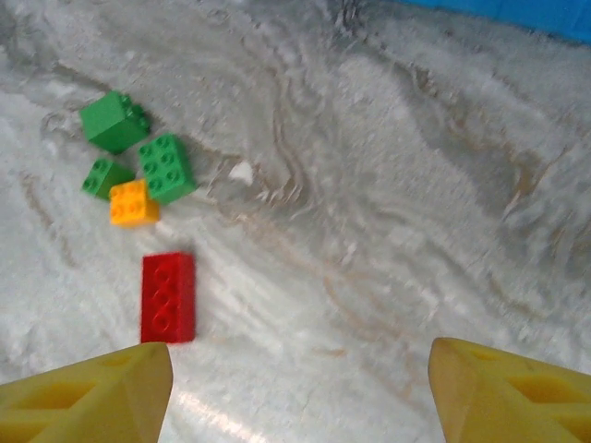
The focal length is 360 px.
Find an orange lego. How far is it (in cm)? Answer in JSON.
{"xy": [134, 204], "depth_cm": 27.6}
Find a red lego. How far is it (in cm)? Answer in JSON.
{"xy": [167, 297], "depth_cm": 25.5}
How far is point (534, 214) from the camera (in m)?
0.228
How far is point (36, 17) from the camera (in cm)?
39.1
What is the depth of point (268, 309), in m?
0.255
